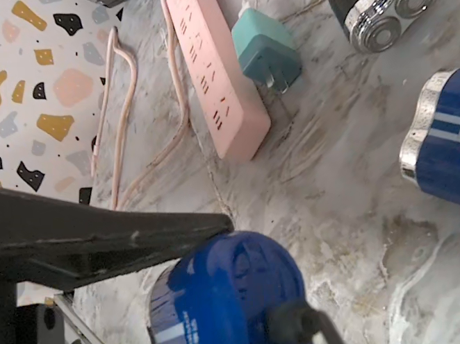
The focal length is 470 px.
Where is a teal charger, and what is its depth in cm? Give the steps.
Location: (263, 40)
Edge pixels: (231, 32), (301, 70)
Span in pixels = sqrt((301 - 231)^2 + (70 - 32)^2) = 80 px
True span: about 5.7 cm
Depth = focal length * true span / span in pixels = 470 * 5.7 / 80 = 33.5 cm
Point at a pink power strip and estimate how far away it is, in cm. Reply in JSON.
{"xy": [230, 100], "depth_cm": 35.5}
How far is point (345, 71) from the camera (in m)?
0.304
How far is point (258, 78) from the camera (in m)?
0.329
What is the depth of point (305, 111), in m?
0.330
